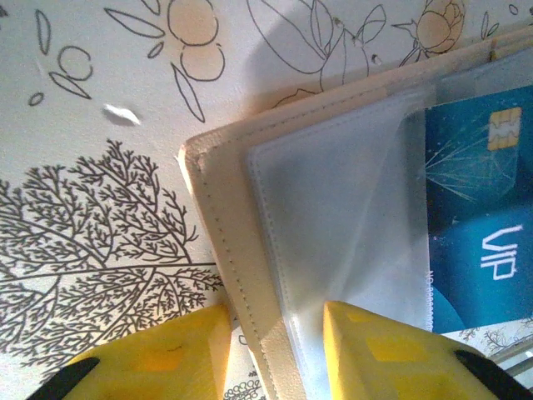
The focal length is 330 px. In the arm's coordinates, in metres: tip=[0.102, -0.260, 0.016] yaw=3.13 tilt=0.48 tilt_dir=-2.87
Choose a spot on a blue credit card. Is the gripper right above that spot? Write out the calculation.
Blue credit card: at (480, 137)
Where the gripper would land: (274, 317)
Gap right in the image ≈ 0.060 m
Gap up in the image ≈ 0.049 m
Image right, in the arm's axes = (cos(yaw), sin(yaw)) = (cos(3.13), sin(3.13)) = (-1.000, 0.012)
Image up, in the arm's axes = (-sin(yaw), cos(yaw)) = (-0.012, -1.000)
Move = gap right × image right + gap up × image up = 0.060 × (-1.000, 0.012) + 0.049 × (-0.012, -1.000) = (-0.061, -0.048) m
New position = tip + move = (0.102, -0.260) + (-0.061, -0.048) = (0.041, -0.308) m
Distance to move = √((-0.061)² + (-0.048)²) = 0.078 m
Lined up (within 0.02 m)? 0.078 ≥ 0.02, so no
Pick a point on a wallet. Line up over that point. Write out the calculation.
Wallet: at (308, 189)
Where the gripper would land: (274, 317)
Gap right in the image ≈ 0.010 m
Gap up in the image ≈ 0.037 m
Image right, in the arm's axes = (cos(yaw), sin(yaw)) = (cos(3.13), sin(3.13)) = (-1.000, 0.012)
Image up, in the arm's axes = (-sin(yaw), cos(yaw)) = (-0.012, -1.000)
Move = gap right × image right + gap up × image up = 0.010 × (-1.000, 0.012) + 0.037 × (-0.012, -1.000) = (-0.010, -0.037) m
New position = tip + move = (0.102, -0.260) + (-0.010, -0.037) = (0.092, -0.297) m
Distance to move = √((-0.010)² + (-0.037)²) = 0.038 m
Lined up to begin with (within 0.02 m)? 0.038 ≥ 0.02, so no
